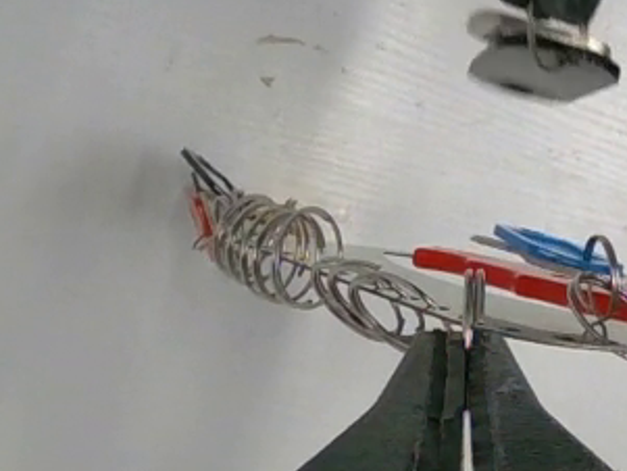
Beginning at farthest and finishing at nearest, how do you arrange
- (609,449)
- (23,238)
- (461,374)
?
1. (609,449)
2. (23,238)
3. (461,374)

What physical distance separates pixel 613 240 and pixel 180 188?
0.182m

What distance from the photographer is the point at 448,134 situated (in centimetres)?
37.0

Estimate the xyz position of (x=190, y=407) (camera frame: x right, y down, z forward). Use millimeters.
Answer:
(-47, 68, 372)

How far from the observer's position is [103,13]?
0.355m

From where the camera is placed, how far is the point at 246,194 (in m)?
0.361

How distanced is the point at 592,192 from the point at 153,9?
0.192m

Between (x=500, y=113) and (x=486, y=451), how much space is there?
295 millimetres

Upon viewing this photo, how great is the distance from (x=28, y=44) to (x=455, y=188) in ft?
0.557

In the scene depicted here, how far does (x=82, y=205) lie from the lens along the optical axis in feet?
1.186

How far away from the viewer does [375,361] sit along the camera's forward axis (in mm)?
377

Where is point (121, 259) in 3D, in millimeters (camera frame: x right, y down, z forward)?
(-71, 9, 364)

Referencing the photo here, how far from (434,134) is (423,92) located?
17 mm

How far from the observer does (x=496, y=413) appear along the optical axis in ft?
0.335

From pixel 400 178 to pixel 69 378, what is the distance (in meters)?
0.149

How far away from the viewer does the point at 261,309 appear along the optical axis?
0.371 metres

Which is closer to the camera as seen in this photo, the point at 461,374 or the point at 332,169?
the point at 461,374

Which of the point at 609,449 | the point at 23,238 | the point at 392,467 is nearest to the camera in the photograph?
the point at 392,467

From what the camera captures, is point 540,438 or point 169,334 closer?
point 540,438

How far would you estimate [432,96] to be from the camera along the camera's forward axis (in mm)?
368

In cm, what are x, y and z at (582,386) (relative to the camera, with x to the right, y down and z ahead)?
(11.8, 6.7, 38.5)

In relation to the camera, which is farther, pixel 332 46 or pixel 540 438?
pixel 332 46

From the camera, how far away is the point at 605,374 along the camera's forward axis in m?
0.386
